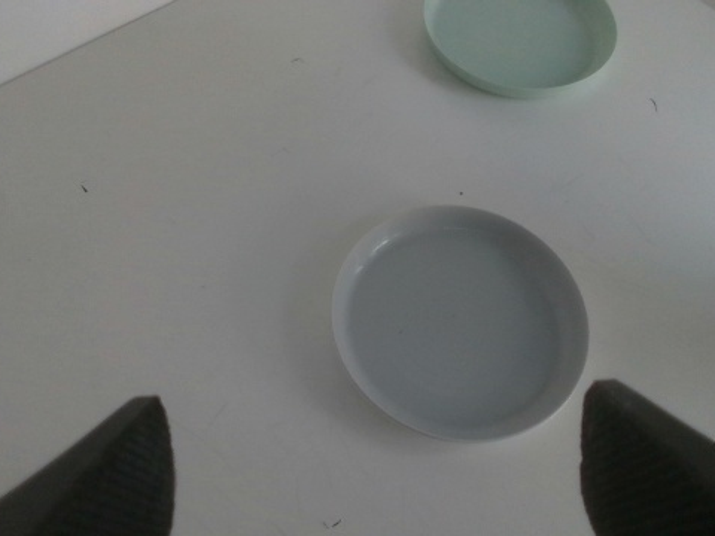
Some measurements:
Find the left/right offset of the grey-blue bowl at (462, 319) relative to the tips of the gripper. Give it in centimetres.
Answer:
Right by 7.4 cm.
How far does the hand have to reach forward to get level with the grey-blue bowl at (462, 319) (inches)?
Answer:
14.0 in.
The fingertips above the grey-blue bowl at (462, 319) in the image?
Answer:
No.
